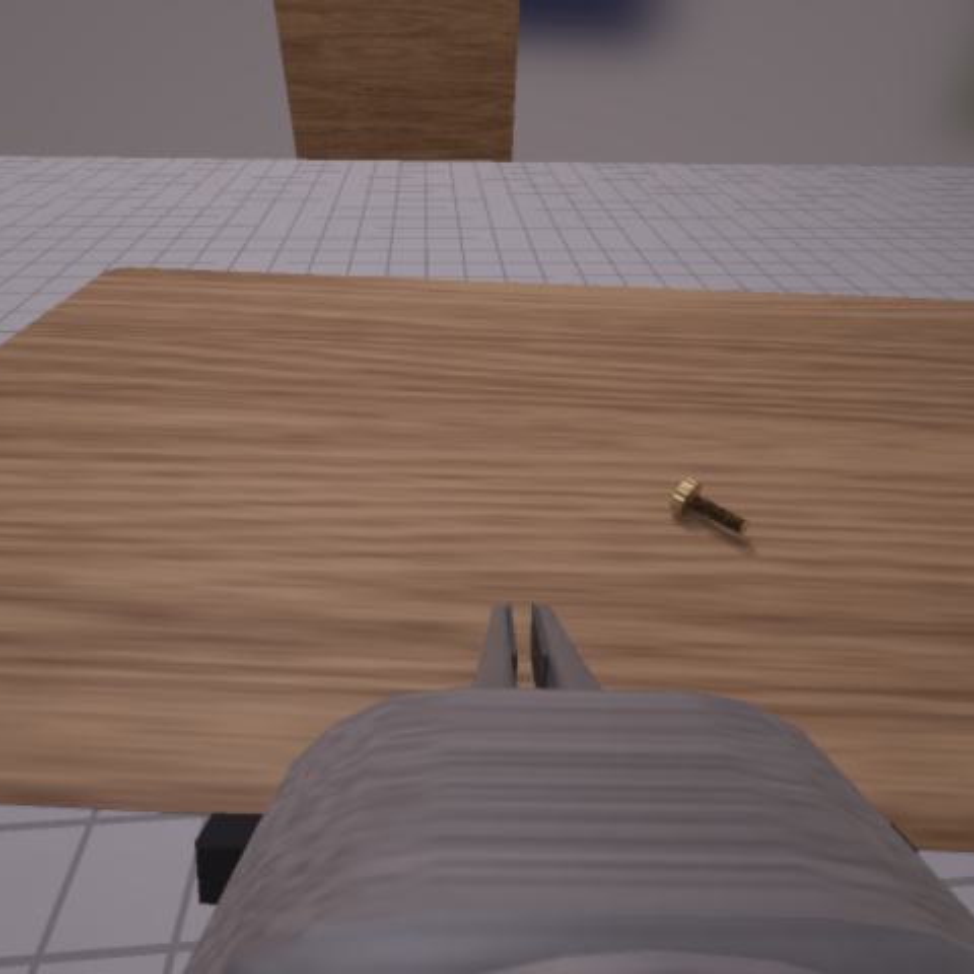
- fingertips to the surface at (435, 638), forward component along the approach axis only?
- 1.2 inches along the approach axis.
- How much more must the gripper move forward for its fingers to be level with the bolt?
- Close to 2.9 inches.
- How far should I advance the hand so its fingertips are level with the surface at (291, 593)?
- About 1.7 inches, forward only.
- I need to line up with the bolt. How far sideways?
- Maybe 2.7 inches right.
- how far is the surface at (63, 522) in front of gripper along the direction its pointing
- The surface at (63, 522) is 2.7 inches ahead.
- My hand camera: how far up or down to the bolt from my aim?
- Approximately 0.7 inches up.
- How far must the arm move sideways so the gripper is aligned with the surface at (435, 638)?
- Should be 0.9 inches left.
